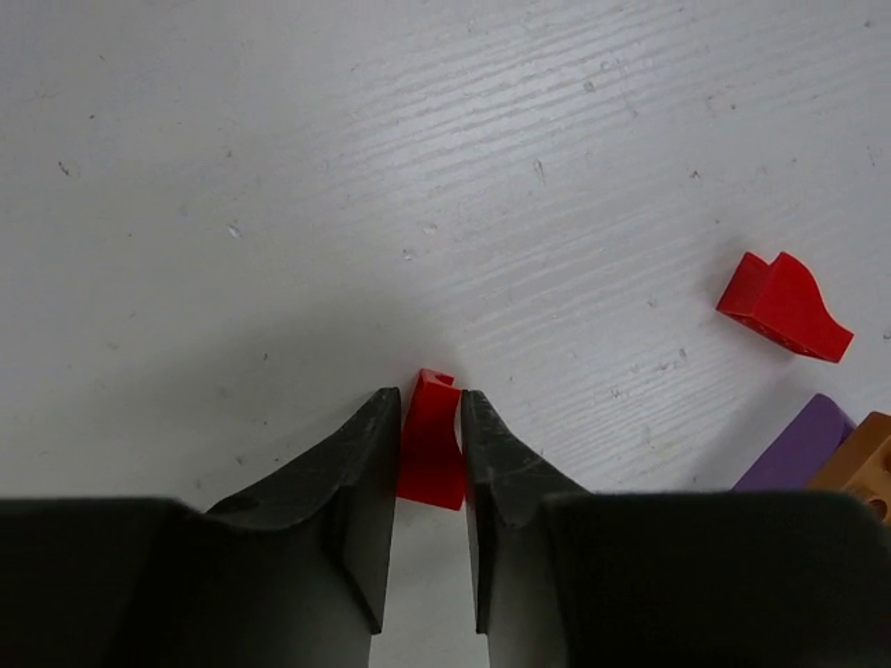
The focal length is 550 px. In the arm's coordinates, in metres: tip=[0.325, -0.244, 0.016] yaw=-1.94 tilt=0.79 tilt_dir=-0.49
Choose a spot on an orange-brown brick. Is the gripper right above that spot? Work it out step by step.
Orange-brown brick: at (858, 469)
Going straight down, the gripper lands at: (428, 401)
Error right in the image ≈ 0.111 m
Error up in the image ≈ -0.018 m
Image right, in the arm's axes = (cos(yaw), sin(yaw)) = (cos(-1.94), sin(-1.94)) = (-0.361, -0.933)
Image up, in the arm's axes = (-sin(yaw), cos(yaw)) = (0.933, -0.361)
Move = error right × image right + error up × image up = 0.111 × (-0.361, -0.933) + (-0.018) × (0.933, -0.361) = (-0.057, -0.097) m
New position = tip + move = (0.325, -0.244) + (-0.057, -0.097) = (0.268, -0.341) m
Distance to move = √((-0.057)² + (-0.097)²) = 0.113 m
Lined up (within 0.02 m)? 0.113 ≥ 0.02, so no
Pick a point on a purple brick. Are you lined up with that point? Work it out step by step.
Purple brick: at (817, 430)
Going straight down, the gripper lands at: (428, 401)
Error right in the image ≈ 0.116 m
Error up in the image ≈ -0.013 m
Image right, in the arm's axes = (cos(yaw), sin(yaw)) = (cos(-1.94), sin(-1.94)) = (-0.361, -0.933)
Image up, in the arm's axes = (-sin(yaw), cos(yaw)) = (0.933, -0.361)
Move = error right × image right + error up × image up = 0.116 × (-0.361, -0.933) + (-0.013) × (0.933, -0.361) = (-0.054, -0.104) m
New position = tip + move = (0.325, -0.244) + (-0.054, -0.104) = (0.271, -0.348) m
Distance to move = √((-0.054)² + (-0.104)²) = 0.117 m
Lined up (within 0.02 m)? 0.117 ≥ 0.02, so no
